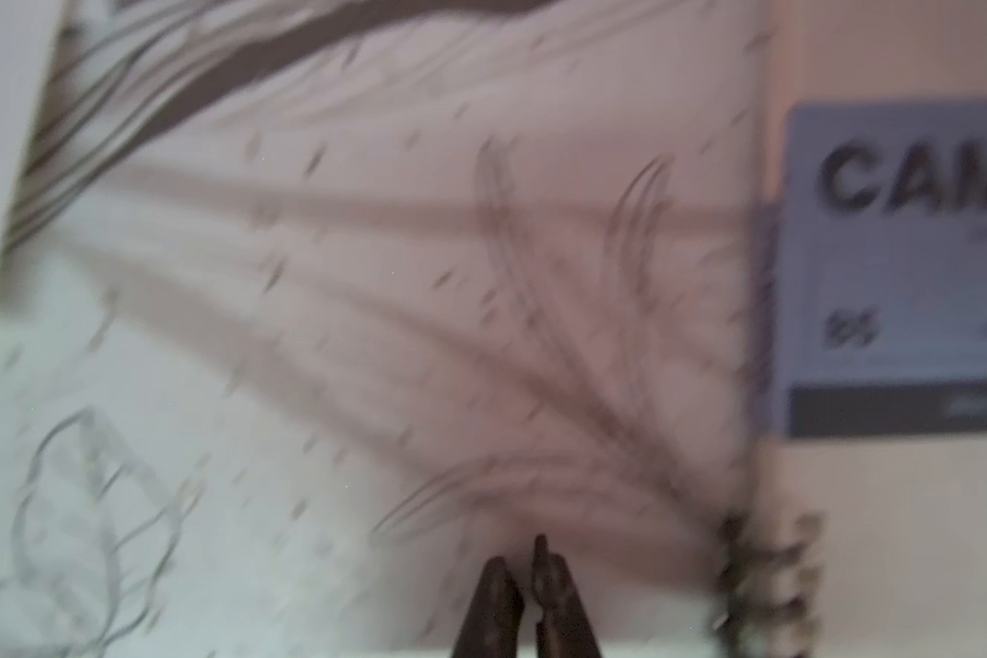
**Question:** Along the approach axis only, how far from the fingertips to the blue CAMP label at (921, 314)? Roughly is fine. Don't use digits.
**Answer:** Twenty-two millimetres

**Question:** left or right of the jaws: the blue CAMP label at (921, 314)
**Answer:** Right

